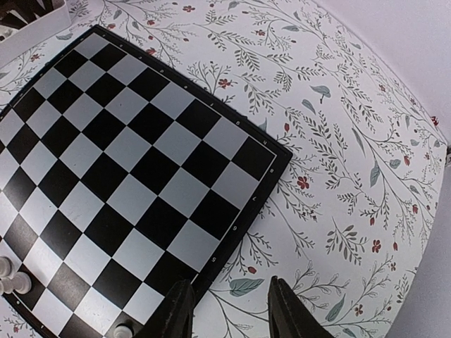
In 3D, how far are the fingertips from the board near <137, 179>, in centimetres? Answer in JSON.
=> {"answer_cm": 13.0}
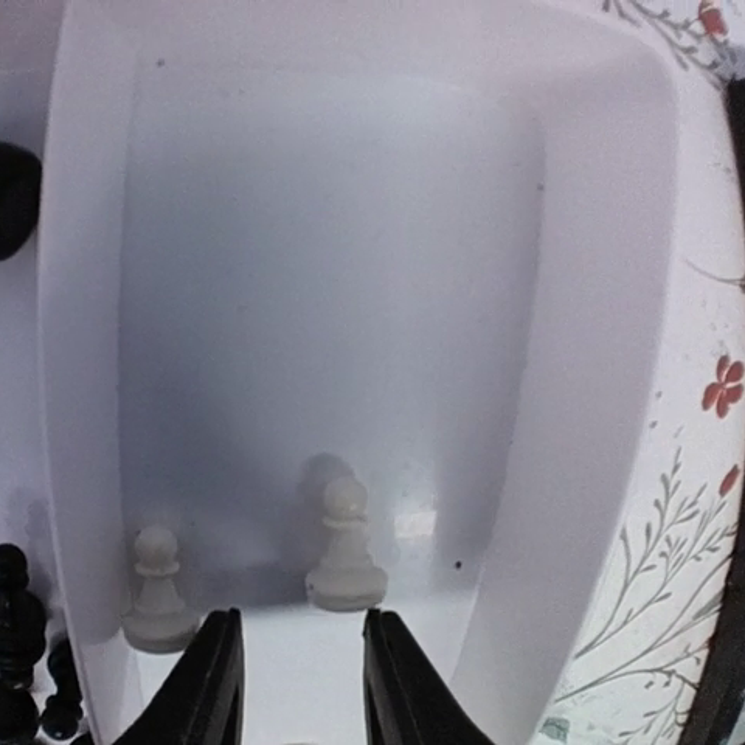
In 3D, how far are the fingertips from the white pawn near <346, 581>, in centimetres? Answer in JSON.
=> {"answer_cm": 1.3}
